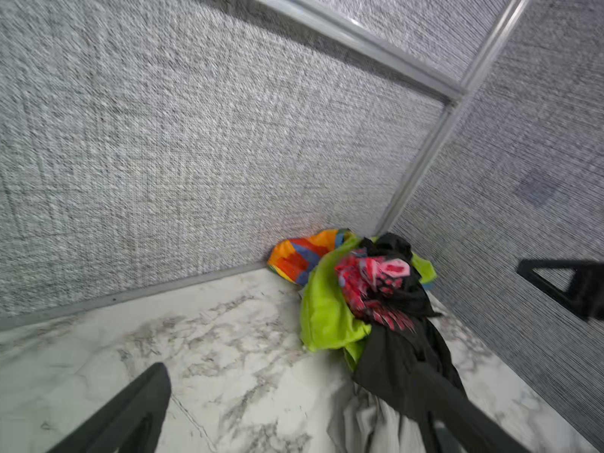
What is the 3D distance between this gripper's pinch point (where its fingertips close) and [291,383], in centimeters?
38.4

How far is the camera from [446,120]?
760 mm

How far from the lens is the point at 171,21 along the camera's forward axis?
30.5cm

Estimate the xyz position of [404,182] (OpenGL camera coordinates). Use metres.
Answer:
(0.336, 0.135, -0.860)

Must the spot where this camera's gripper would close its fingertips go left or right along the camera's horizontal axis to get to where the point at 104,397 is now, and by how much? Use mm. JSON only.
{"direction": "left", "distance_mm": 259}

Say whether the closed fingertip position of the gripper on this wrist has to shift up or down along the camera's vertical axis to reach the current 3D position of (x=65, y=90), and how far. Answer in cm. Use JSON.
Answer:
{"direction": "up", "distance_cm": 20.1}

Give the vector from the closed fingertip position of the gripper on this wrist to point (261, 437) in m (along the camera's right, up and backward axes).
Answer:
(-0.052, -0.226, -0.256)

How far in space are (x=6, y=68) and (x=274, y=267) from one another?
1.575ft

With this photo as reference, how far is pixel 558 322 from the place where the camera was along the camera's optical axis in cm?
64.2

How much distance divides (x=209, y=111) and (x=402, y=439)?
527mm

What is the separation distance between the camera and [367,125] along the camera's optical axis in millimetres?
619

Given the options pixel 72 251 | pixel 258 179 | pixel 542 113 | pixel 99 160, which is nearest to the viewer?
pixel 99 160

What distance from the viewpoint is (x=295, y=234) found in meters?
0.694

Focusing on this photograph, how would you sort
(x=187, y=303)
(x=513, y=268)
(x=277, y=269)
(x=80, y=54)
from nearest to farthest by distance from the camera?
(x=80, y=54)
(x=187, y=303)
(x=277, y=269)
(x=513, y=268)

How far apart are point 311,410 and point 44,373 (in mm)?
380

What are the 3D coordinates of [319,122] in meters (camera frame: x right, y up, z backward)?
(0.036, 0.201, -0.530)

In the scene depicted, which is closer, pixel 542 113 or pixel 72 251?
pixel 72 251

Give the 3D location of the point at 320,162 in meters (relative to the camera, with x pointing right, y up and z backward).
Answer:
(0.042, 0.139, -0.602)

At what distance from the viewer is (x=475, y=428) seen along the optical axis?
62 mm

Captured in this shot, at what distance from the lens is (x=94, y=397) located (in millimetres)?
315

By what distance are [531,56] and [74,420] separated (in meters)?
1.074

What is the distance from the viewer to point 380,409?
1.185 feet

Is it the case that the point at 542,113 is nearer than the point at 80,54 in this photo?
No

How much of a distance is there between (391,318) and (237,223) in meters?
0.351

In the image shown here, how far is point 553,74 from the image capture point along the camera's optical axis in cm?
61.4

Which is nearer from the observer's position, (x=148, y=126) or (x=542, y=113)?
(x=148, y=126)

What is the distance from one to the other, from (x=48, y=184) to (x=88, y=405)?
276 mm
